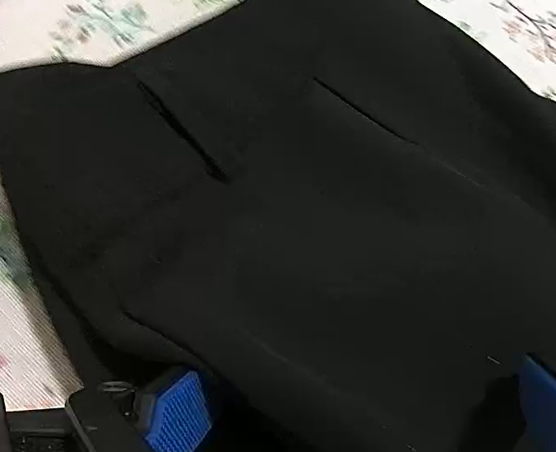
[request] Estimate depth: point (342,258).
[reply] 16.8 centimeters
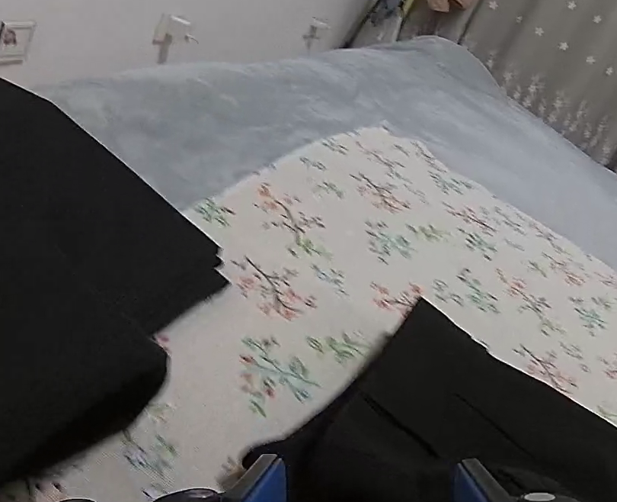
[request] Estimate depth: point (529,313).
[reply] 41.8 centimeters
